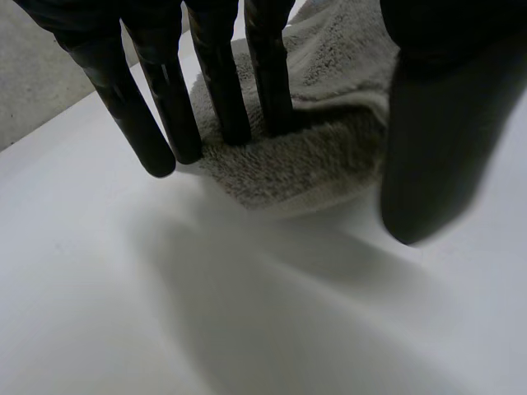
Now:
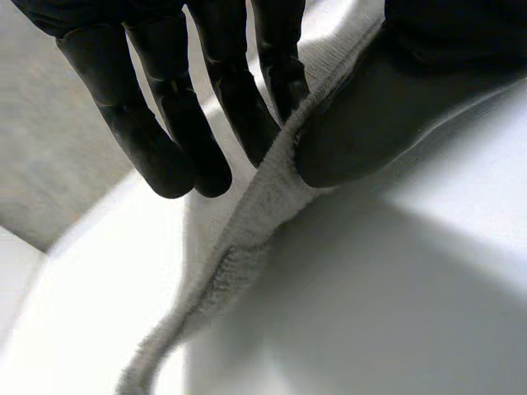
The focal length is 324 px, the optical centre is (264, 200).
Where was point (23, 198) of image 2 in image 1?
out of view
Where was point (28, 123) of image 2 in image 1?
out of view
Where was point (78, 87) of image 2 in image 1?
out of view
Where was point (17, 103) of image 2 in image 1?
out of view
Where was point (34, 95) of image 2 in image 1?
out of view
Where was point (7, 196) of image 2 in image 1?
out of view
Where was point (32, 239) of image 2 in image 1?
out of view
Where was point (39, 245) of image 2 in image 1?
out of view
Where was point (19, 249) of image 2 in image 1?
out of view
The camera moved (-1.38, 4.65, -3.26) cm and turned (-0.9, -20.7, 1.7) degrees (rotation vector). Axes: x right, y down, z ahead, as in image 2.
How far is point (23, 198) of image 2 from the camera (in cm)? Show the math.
Match in image 1: out of view, so can't triangulate
Depth by eye ≈ 57.9 cm
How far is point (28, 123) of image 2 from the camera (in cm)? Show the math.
Match in image 1: out of view, so can't triangulate
Depth by eye ≈ 54.7 cm
